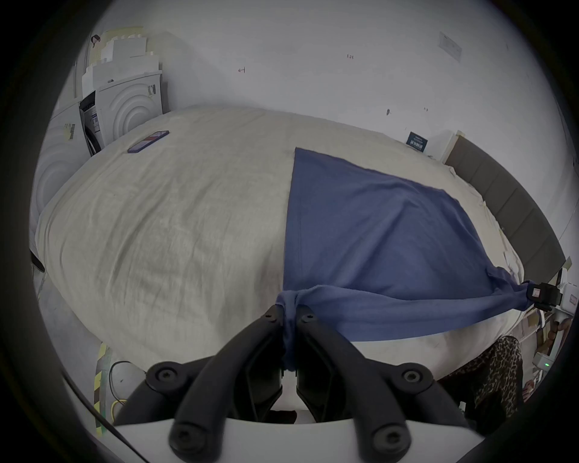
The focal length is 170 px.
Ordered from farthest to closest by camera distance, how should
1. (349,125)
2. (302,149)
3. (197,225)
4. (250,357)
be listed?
(349,125) > (302,149) > (197,225) > (250,357)

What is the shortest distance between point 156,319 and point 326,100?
1.234m

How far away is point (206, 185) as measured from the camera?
0.278 metres

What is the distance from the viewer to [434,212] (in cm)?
33.4

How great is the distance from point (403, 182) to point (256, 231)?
408 mm

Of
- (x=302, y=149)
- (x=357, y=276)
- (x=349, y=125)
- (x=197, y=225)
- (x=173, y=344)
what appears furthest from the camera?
(x=349, y=125)

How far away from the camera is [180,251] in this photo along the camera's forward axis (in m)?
0.190

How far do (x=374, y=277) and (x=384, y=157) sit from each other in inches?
21.28

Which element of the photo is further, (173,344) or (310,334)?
(173,344)

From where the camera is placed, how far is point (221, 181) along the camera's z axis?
29.1 cm

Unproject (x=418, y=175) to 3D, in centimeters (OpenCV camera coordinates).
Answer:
(49.6, -21.9, 51.5)

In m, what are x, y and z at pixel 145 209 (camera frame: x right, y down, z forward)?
(-0.246, -0.038, 0.222)

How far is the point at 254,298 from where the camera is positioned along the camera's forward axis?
0.171 m

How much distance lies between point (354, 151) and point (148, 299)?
2.069 feet

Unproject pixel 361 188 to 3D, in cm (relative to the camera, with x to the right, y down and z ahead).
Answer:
(15.2, -9.3, 33.4)

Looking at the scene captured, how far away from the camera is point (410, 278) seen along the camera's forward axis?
203 millimetres

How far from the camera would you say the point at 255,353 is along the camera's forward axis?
60mm

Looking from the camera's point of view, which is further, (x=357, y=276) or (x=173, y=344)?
(x=357, y=276)

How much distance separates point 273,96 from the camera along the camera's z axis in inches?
34.17

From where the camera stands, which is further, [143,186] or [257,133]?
[257,133]

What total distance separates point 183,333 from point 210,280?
0.221ft

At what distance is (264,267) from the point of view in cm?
19.7

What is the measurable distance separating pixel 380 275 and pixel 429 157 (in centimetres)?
136.8
